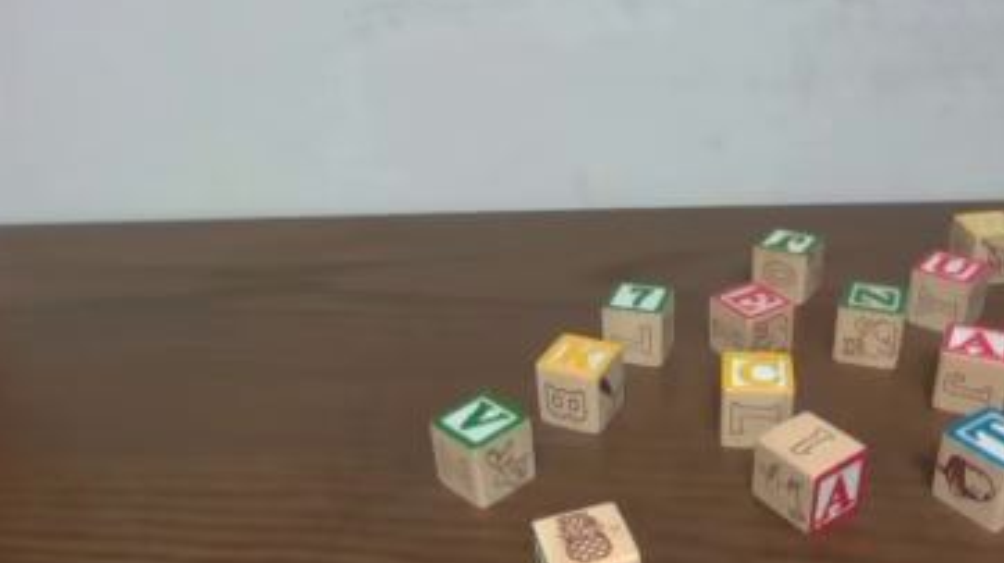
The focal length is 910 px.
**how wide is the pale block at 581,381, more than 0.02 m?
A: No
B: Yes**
B: Yes

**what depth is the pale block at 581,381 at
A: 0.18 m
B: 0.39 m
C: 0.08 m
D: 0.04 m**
B: 0.39 m

